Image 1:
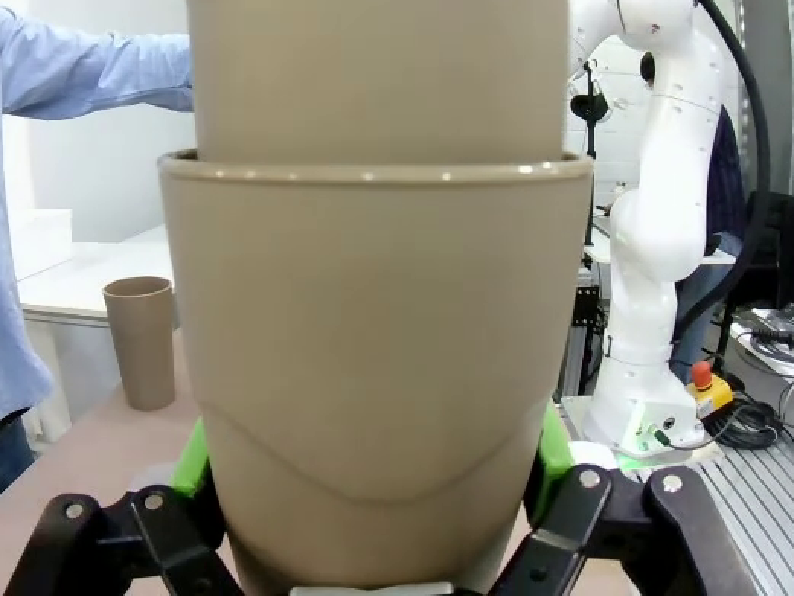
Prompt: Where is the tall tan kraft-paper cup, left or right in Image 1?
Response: Left.

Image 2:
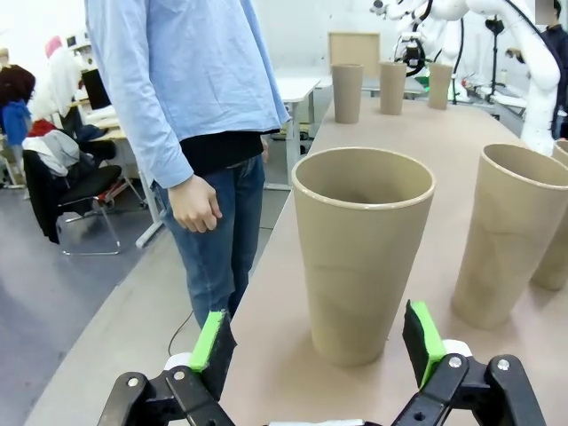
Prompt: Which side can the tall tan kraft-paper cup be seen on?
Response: Right.

